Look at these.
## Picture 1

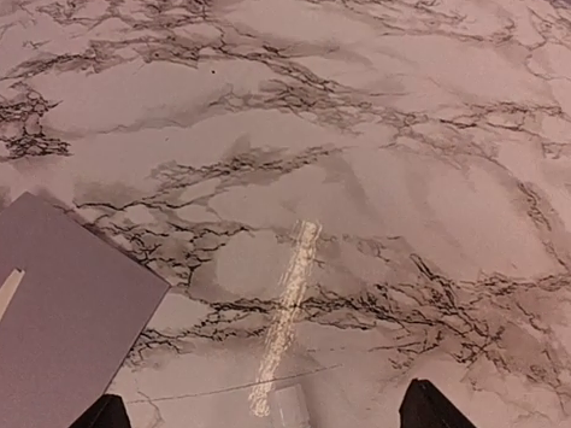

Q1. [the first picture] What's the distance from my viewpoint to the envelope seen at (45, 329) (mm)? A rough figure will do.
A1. 232 millimetres.

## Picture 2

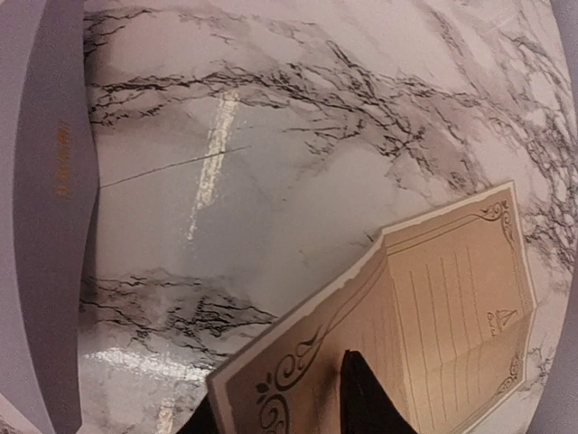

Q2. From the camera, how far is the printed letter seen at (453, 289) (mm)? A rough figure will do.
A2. 170 millimetres.

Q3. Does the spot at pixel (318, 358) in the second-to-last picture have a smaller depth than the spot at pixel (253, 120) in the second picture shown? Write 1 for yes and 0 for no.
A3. 0

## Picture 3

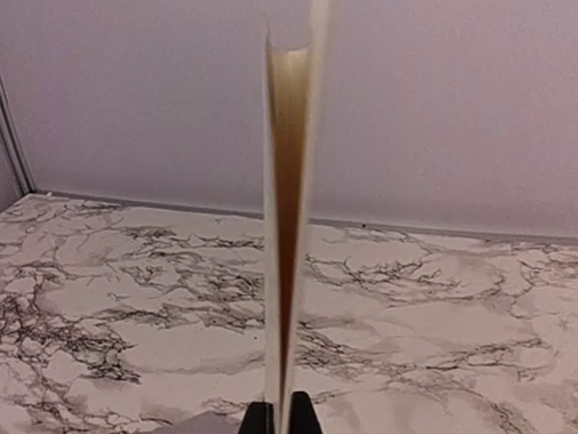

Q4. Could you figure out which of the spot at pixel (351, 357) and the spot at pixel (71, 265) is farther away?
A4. The spot at pixel (71, 265).

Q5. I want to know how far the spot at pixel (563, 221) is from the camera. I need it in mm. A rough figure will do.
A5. 550 millimetres.

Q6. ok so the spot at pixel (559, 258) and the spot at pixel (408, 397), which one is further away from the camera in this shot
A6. The spot at pixel (559, 258).

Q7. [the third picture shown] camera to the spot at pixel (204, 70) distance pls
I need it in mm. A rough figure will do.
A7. 630 millimetres.

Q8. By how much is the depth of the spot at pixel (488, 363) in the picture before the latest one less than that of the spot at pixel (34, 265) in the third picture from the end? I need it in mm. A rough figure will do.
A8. 71 millimetres.

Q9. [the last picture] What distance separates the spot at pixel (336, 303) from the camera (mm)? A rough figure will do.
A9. 504 millimetres.

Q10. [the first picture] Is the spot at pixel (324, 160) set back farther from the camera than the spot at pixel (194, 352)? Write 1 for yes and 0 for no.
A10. 1

